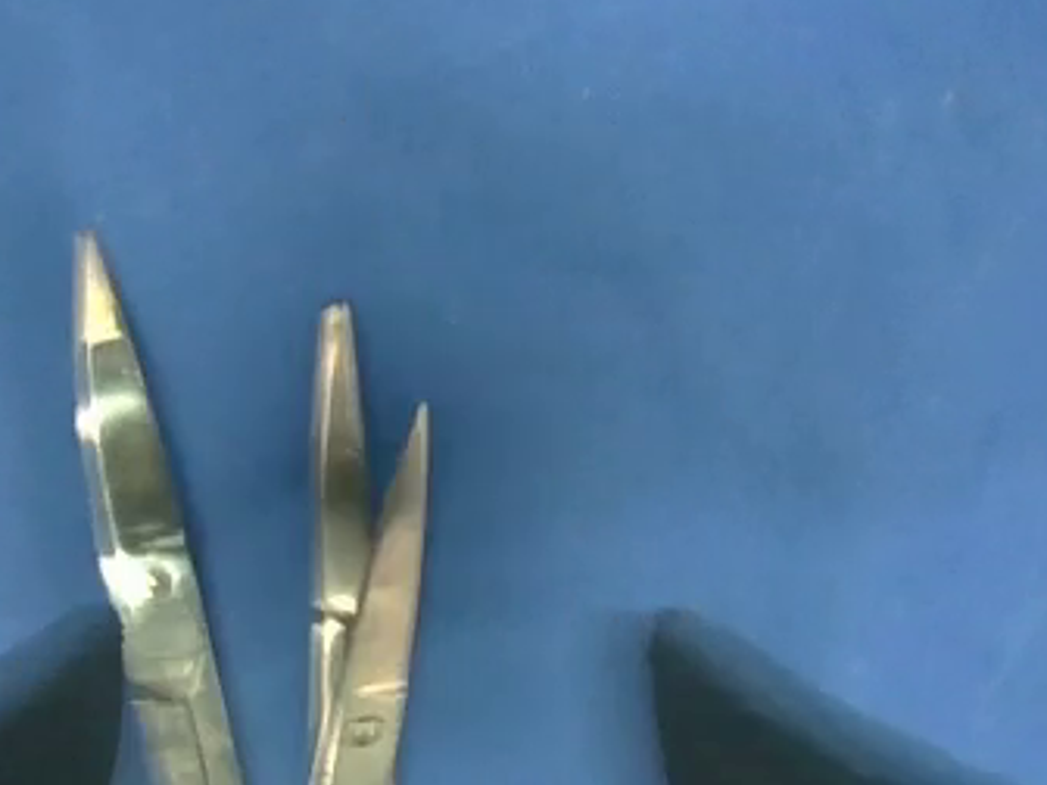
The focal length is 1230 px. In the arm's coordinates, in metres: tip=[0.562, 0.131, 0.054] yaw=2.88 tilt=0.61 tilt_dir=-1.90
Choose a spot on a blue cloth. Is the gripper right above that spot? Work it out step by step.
Blue cloth: at (817, 132)
Spot straight below the gripper: (375, 564)
Error right in the picture ~ 0.059 m
Error up in the picture ~ 0.060 m
Picture right, in the arm's axes = (cos(yaw), sin(yaw)) = (cos(2.88), sin(2.88)) = (-0.966, 0.259)
Picture up, in the arm's axes = (-sin(yaw), cos(yaw)) = (-0.259, -0.966)
Move = error right * picture right + error up * picture up = 0.059 * (-0.966, 0.259) + 0.060 * (-0.259, -0.966) = (-0.073, -0.043) m
Goal = tip + move = (0.562, 0.131) + (-0.073, -0.043) = (0.489, 0.088) m
Length of the move = sqrt((-0.073)**2 + (-0.043)**2) = 0.085 m
Lined up (within 0.02 m)? 0.085 >= 0.02, so no
